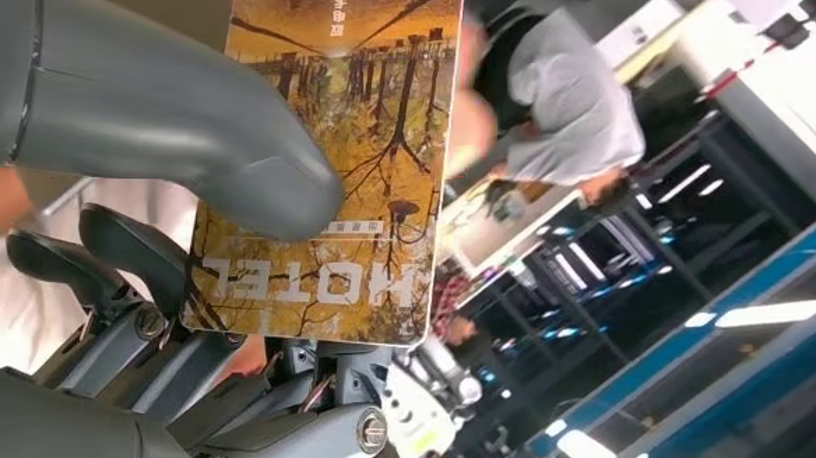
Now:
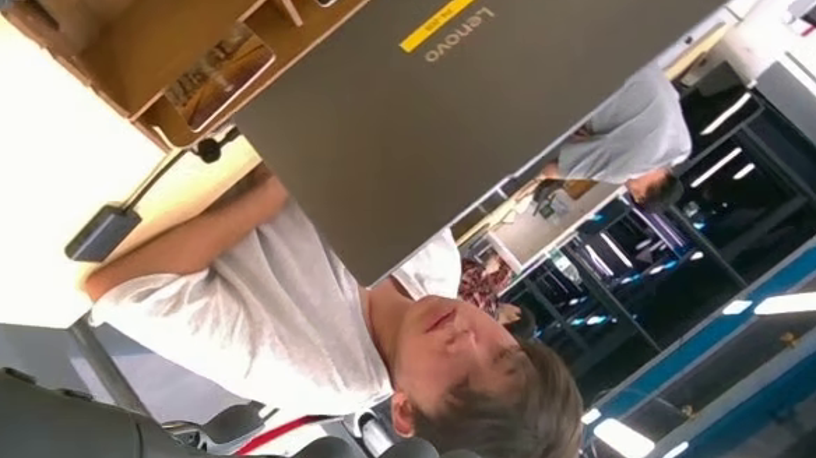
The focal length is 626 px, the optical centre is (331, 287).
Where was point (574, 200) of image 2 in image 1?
[530, 203]
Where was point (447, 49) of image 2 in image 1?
out of view
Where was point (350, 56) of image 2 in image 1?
out of view
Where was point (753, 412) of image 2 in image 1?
[712, 425]
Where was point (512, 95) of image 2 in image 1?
out of view
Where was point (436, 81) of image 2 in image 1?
out of view
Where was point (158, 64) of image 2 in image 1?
out of view
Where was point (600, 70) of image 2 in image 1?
out of view
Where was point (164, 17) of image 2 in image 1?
out of view
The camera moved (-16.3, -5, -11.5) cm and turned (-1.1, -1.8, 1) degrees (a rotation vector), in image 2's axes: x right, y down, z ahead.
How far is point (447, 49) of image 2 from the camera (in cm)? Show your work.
Same point in image 1: out of view, so can't triangulate
Depth: about 46.6 cm
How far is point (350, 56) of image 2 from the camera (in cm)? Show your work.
Same point in image 1: out of view, so can't triangulate
Depth: about 49.1 cm
